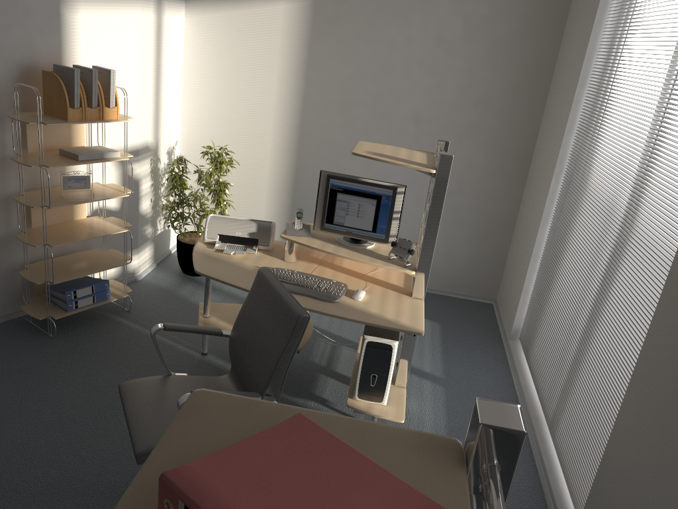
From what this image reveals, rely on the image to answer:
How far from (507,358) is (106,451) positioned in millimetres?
2807

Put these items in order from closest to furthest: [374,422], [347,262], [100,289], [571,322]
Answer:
[374,422]
[571,322]
[347,262]
[100,289]

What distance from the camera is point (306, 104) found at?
4.92m

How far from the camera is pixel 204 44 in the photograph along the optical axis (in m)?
4.87

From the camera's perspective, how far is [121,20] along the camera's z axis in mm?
3970

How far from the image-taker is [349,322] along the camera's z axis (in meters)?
4.56

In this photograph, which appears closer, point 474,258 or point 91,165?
point 91,165

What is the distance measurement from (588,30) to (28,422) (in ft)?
13.3

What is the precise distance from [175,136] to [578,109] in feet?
10.5

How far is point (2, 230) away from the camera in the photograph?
147 inches

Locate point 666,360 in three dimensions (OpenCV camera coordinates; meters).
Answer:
(1.16, 0.38, 2.09)

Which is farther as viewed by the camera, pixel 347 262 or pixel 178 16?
pixel 178 16

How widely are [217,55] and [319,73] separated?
0.87m

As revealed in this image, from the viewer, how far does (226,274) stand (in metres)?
3.31

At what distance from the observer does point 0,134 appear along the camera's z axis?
3.55 metres

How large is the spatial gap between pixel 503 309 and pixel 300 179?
2058 millimetres

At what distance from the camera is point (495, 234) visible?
508 centimetres

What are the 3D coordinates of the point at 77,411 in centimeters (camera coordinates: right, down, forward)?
(-141, 85, 316)

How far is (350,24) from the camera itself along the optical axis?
15.3ft

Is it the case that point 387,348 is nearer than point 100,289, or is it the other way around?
point 387,348

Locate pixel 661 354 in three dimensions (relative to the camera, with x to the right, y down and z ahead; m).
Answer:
(1.17, 0.36, 2.13)

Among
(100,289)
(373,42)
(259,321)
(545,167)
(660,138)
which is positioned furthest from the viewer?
(373,42)

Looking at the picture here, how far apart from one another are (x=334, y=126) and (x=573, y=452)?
3125 millimetres
